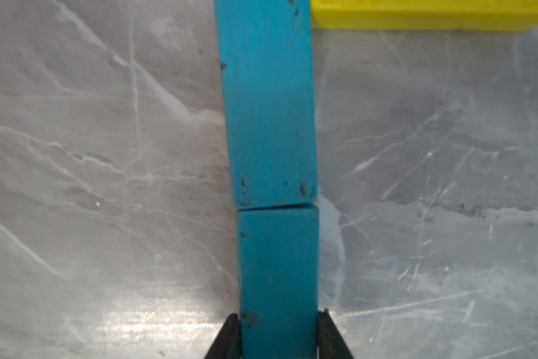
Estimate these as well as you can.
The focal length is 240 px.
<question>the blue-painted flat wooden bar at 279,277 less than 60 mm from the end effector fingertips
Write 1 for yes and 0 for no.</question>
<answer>1</answer>
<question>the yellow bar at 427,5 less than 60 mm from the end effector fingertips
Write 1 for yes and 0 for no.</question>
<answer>0</answer>
